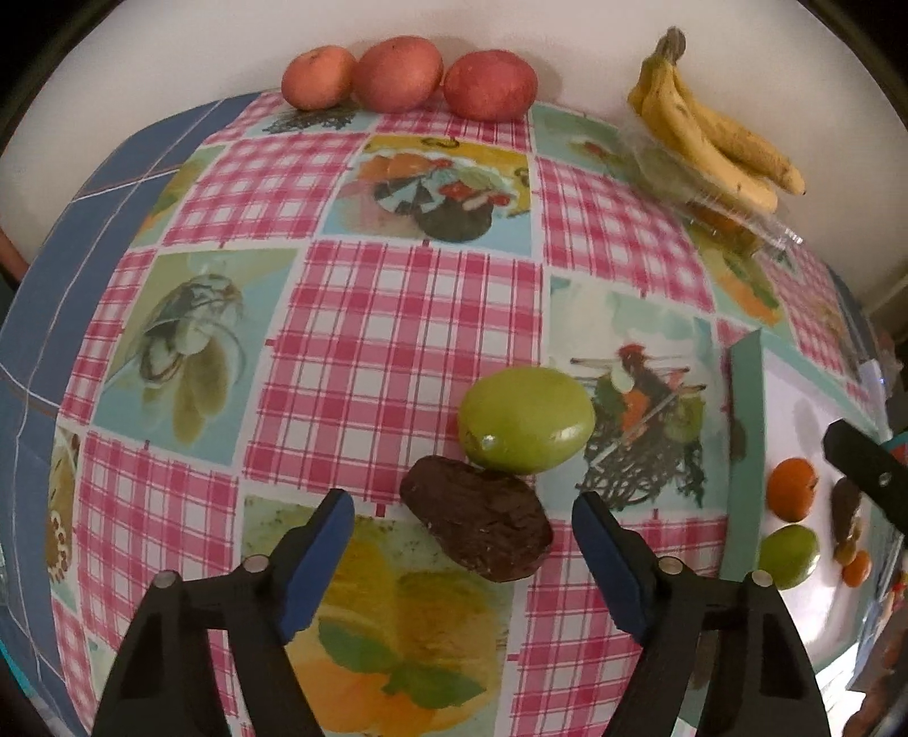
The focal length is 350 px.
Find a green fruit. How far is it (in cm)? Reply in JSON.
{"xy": [525, 420], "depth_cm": 11.2}
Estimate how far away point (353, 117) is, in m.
0.210
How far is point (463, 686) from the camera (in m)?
0.108
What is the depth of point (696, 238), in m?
0.207
